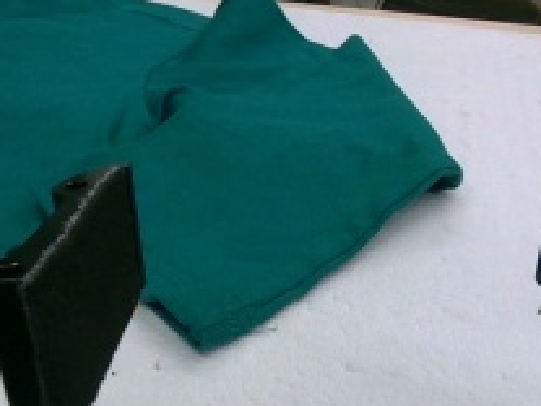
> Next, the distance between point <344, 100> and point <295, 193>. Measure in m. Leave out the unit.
0.078
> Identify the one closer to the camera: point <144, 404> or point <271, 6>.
point <144, 404>
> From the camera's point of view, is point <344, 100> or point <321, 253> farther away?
point <344, 100>
